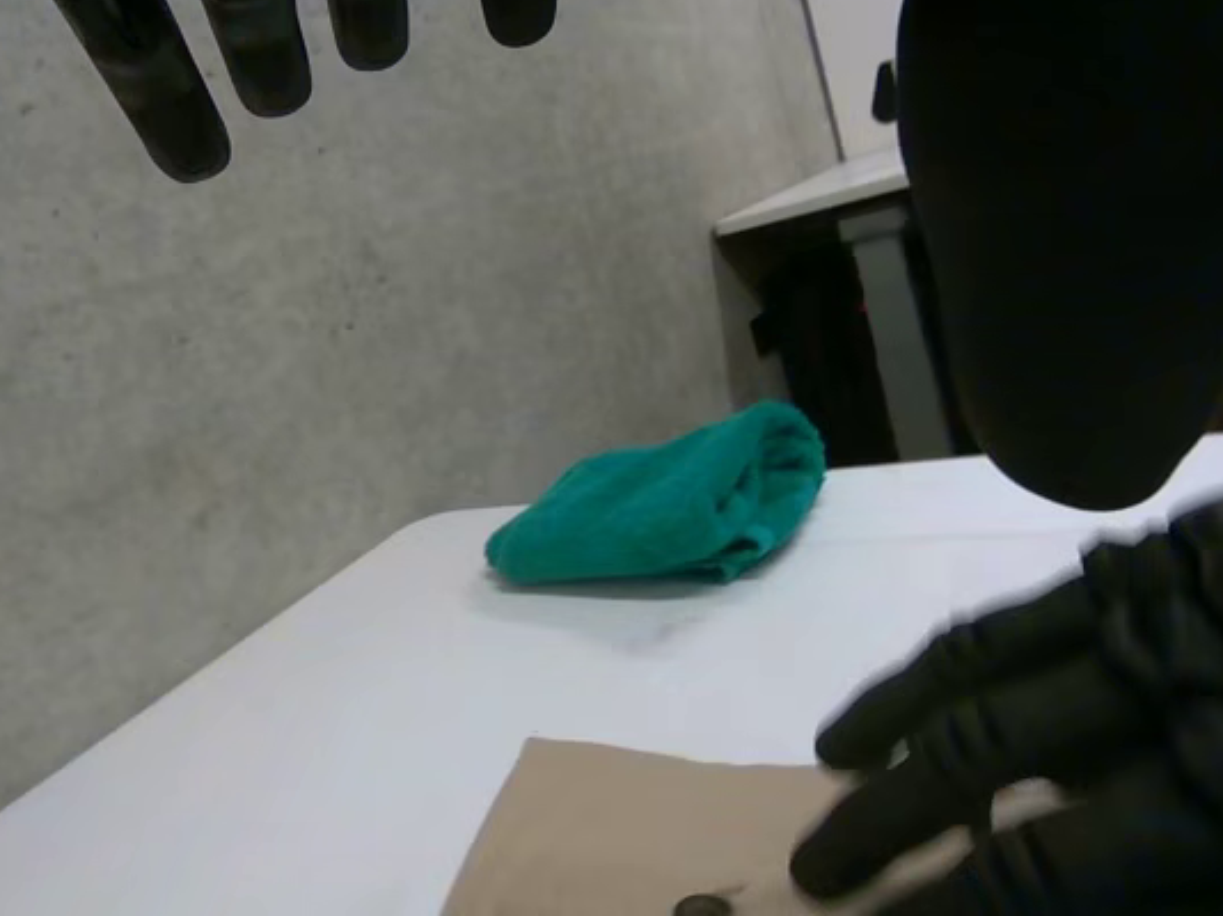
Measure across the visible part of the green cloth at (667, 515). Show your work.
Actual size ≈ 24.0 cm
Edge pixels: (498, 570), (823, 466)
Apparent size = √((823 - 498)² + (570 - 466)²) = 341 px
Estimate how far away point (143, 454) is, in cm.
69.4
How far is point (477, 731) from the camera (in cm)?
48.0
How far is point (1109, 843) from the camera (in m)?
0.15
